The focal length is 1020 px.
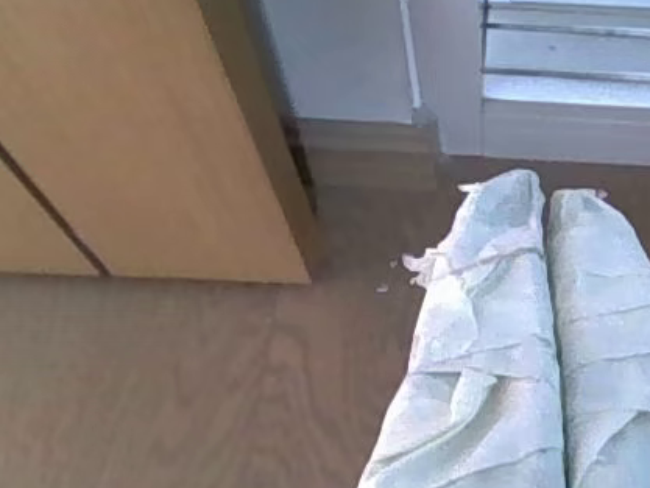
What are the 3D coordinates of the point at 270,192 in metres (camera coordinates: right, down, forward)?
(-0.032, -0.031, 0.634)

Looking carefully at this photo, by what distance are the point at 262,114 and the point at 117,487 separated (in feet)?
1.00

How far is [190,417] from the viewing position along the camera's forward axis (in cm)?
75.2

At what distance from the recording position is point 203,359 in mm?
769

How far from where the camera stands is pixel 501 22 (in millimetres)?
792

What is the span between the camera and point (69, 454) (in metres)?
0.75

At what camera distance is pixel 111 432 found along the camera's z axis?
0.75 m

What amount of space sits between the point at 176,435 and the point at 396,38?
32.4 cm

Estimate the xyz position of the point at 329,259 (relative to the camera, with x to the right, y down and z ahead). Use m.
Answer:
(0.006, 0.013, 0.795)

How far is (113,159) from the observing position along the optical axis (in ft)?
2.00

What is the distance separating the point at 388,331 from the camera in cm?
76.3

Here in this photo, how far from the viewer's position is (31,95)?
554 millimetres

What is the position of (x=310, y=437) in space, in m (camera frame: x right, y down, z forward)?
(-0.008, 0.140, 0.735)

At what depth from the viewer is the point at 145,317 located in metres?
0.79
